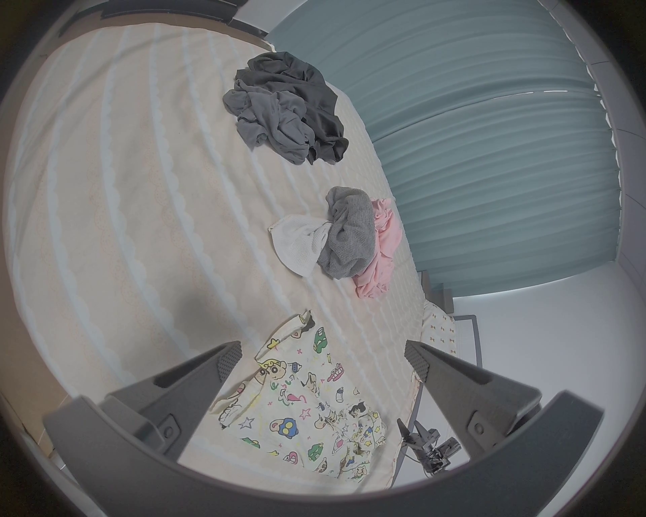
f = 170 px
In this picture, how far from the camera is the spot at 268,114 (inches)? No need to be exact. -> 9 in.
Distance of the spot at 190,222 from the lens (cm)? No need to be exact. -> 18 cm.
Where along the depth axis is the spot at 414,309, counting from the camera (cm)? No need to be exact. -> 99 cm.
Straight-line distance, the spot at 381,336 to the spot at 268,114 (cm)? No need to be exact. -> 67 cm.
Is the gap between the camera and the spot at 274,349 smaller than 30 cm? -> Yes.
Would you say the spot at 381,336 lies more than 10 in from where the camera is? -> Yes.
